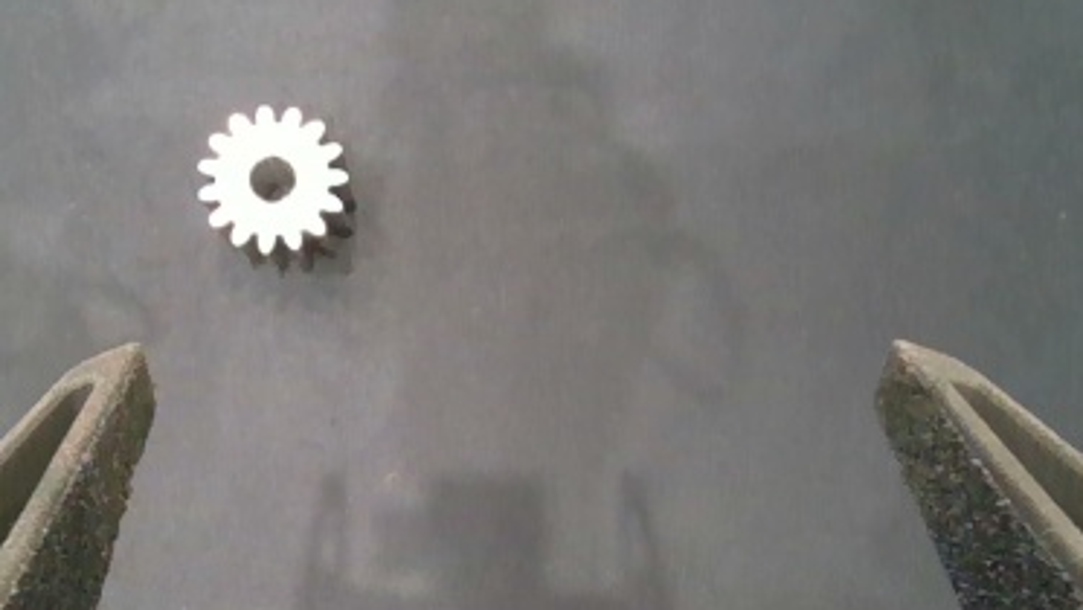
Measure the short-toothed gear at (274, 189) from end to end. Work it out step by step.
Physical size ≈ 4.7 cm
Opposite edges: (274, 111), (274, 251)
Apparent size = 251 − 111 = 140 px
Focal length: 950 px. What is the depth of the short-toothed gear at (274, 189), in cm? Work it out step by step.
Distance = focal length × physical size / apparent size = 950 × 4.7 / 140 = 31.9 cm
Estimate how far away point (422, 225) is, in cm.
34.6
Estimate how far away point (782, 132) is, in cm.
34.7
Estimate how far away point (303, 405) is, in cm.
34.3
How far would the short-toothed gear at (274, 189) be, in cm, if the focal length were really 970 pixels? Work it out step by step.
Distance = focal length × physical size / apparent size = 970 × 4.7 / 140 = 32.6 cm
